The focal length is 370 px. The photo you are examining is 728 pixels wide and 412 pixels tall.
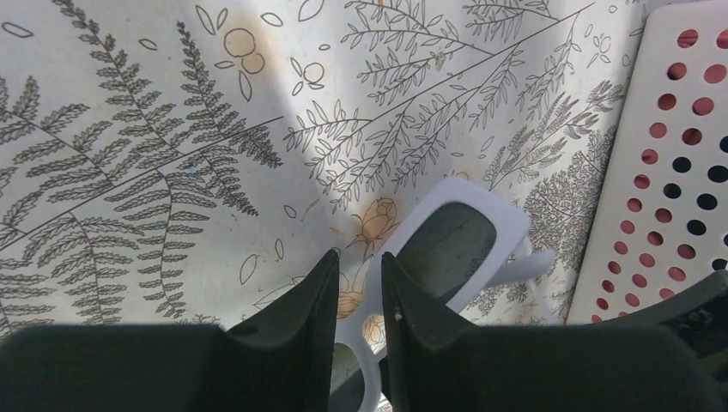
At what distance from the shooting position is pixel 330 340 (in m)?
0.116

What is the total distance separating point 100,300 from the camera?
4.49 inches

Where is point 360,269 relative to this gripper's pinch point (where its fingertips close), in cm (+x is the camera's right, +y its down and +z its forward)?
(0.0, 0.7, 1.3)

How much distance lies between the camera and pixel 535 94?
174 mm

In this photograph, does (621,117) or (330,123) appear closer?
(330,123)

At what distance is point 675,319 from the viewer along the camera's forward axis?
0.368ft

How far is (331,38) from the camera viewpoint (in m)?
0.118

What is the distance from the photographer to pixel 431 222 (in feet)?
0.522

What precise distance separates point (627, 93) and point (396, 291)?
0.196 m

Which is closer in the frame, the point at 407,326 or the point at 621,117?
the point at 407,326

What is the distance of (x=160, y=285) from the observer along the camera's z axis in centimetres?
12.1

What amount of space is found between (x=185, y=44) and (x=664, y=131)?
0.228 m

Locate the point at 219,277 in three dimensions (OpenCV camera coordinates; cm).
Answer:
(-5.2, 2.4, 13.1)

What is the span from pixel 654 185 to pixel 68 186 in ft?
0.865

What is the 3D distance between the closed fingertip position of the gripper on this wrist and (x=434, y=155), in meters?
0.053

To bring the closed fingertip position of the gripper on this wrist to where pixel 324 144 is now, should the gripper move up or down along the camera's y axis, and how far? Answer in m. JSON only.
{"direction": "up", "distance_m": 0.042}

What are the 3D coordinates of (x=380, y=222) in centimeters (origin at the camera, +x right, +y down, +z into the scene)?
(0.6, 0.5, 15.8)

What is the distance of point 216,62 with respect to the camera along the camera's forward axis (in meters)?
0.105

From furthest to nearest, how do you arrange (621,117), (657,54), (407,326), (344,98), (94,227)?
(621,117) → (657,54) → (344,98) → (94,227) → (407,326)

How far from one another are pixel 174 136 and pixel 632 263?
255mm

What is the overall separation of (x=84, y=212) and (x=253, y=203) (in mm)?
47

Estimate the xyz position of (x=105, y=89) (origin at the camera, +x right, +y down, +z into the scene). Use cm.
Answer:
(-6.8, -3.1, 9.5)

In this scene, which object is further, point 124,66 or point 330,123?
point 330,123

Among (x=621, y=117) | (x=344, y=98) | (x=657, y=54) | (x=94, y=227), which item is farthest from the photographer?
(x=621, y=117)

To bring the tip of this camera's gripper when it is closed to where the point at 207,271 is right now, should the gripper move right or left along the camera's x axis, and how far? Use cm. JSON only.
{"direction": "left", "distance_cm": 5.3}

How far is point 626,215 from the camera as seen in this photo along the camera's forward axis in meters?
0.222

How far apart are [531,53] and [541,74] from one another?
0.042ft
